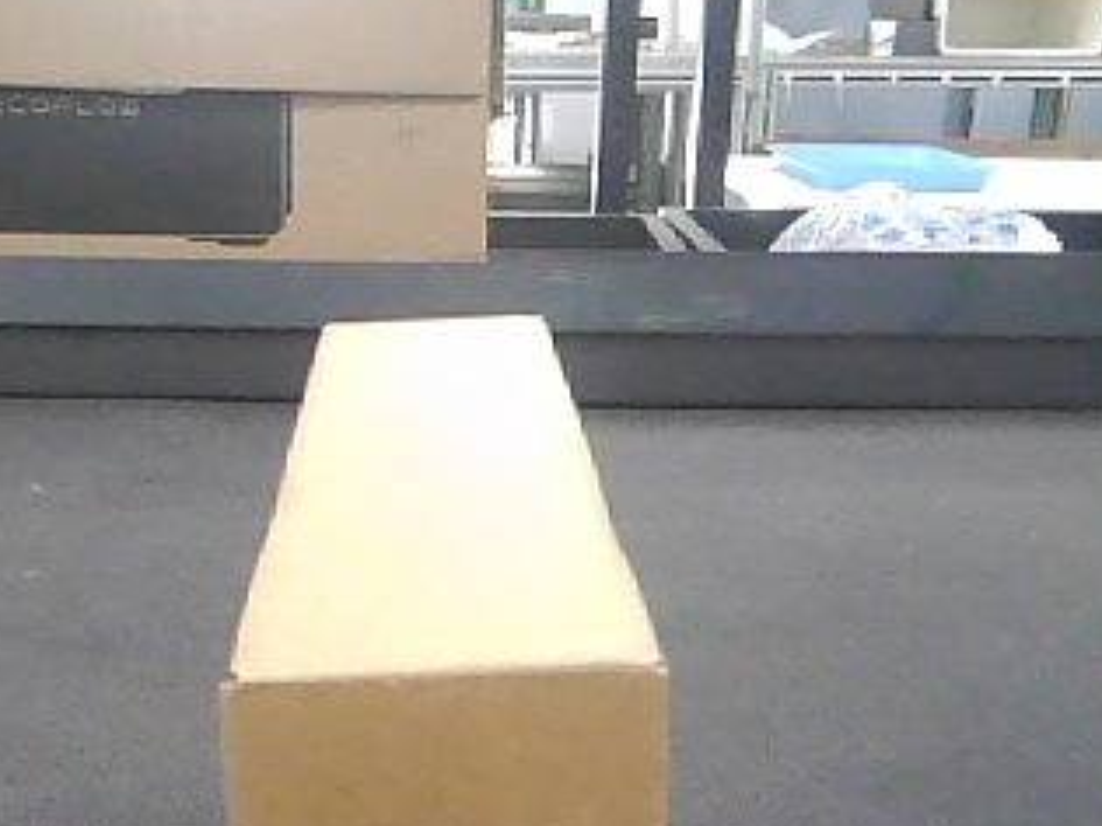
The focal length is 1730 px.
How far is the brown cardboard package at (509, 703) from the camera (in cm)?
20.1
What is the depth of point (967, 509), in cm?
78.8
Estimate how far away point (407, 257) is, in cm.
97.0
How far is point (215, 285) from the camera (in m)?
0.948
